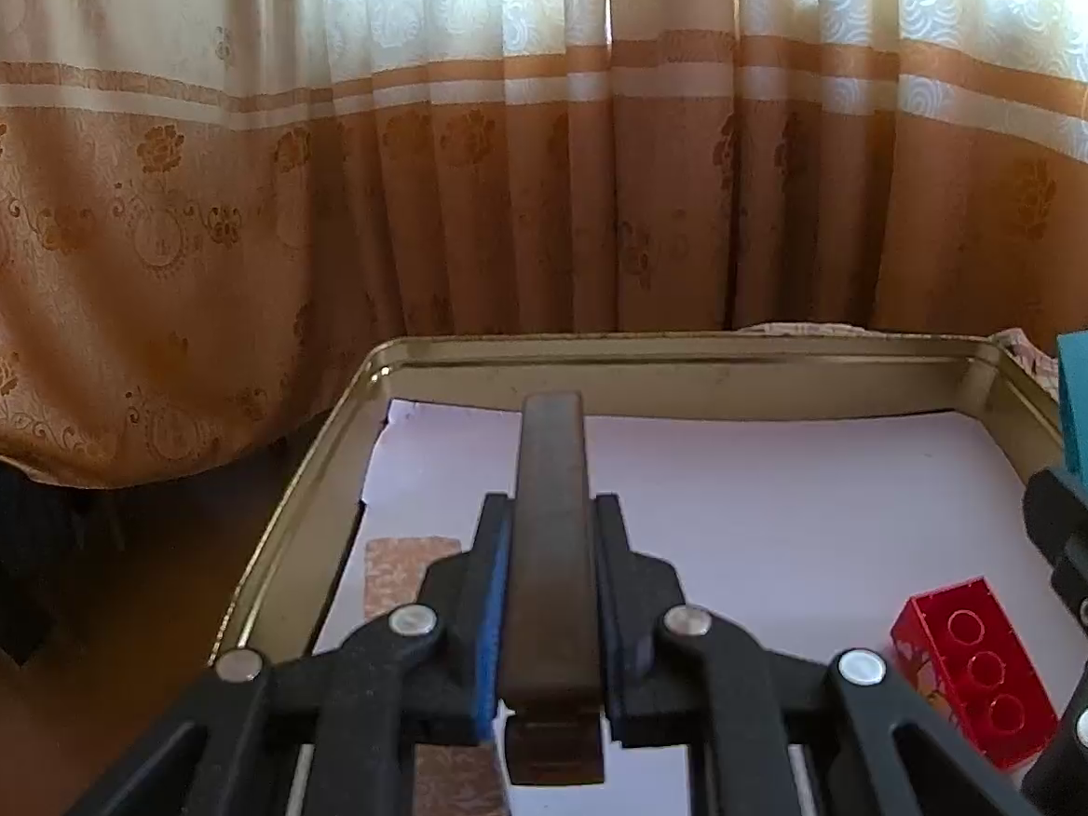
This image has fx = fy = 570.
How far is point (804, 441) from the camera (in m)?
0.228
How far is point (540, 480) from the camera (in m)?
0.115
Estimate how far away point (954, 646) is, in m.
0.115
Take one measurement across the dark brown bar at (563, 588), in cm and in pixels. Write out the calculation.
Physical size ≈ 1.5 cm
Edges: (506, 592), (596, 587)
Size in pixels = √((596 - 506)² + (592 - 587)²) = 90 px
